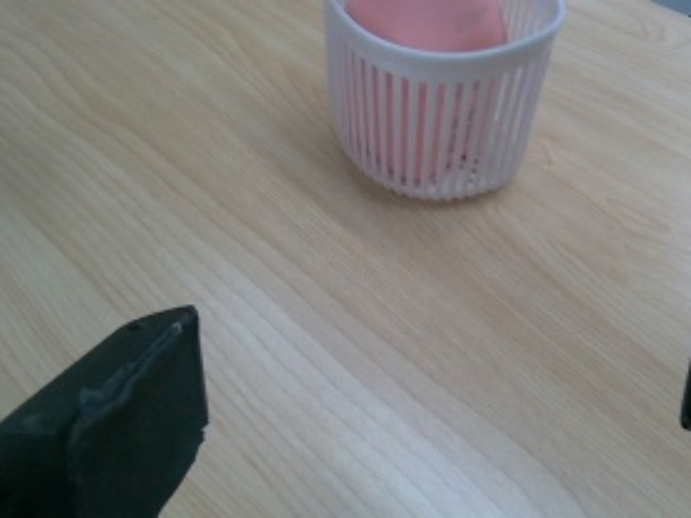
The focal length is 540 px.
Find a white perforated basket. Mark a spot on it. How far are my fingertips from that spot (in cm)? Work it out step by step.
Where the fingertips would meet: pixel (437, 328), depth ≈ 11.2 cm
White perforated basket: pixel (434, 107), depth ≈ 22.7 cm
Forward = object depth - fingertip depth = 22.7 - 11.2 = 11.5 cm
Right of the fingertips ≈ 0.8 cm
Down from the fingertips ≈ -8.6 cm
Distance = √(forward² + right² + down²) = √(11.5² + 0.8² + (-8.6)²) = 14.4 cm
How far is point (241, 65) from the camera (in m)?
0.360
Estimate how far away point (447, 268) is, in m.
0.264
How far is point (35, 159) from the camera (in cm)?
30.4
